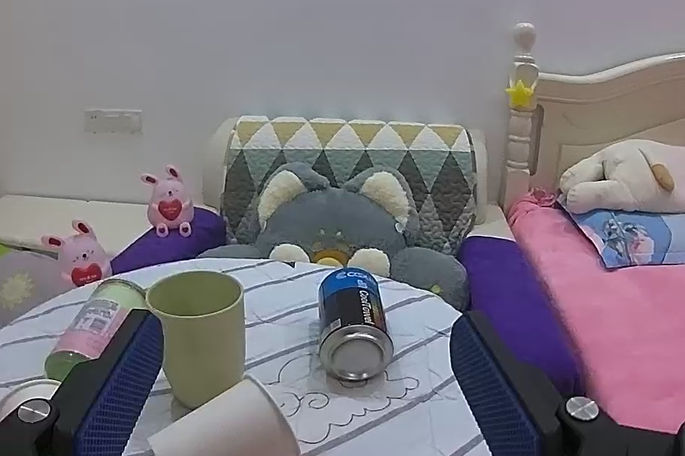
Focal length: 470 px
3D dist the pale green cup at <214, 352> to the blue-black can at <356, 345> = 122 mm
the blue-black can width = 58 mm
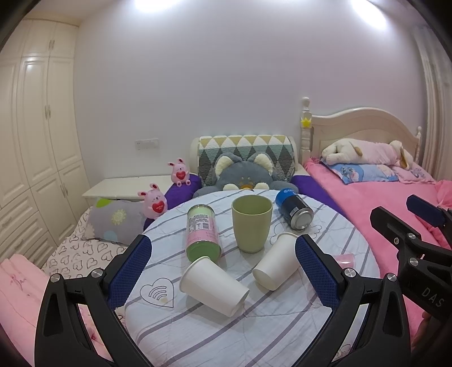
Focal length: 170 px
3D dist the striped cloth at <275, 325> to the white cup at <204, 281> = 128 mm
the green cup at <250, 241> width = 69 mm
